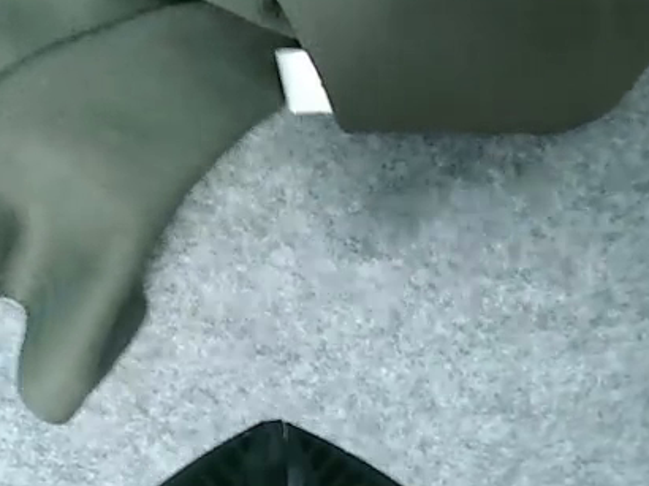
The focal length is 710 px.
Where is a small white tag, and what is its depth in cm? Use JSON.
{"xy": [299, 81], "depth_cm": 13.7}
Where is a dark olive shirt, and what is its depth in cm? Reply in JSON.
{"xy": [29, 176], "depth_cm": 13.1}
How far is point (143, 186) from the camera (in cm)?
12.8
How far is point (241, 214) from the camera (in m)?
0.170
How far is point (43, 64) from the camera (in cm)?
12.2
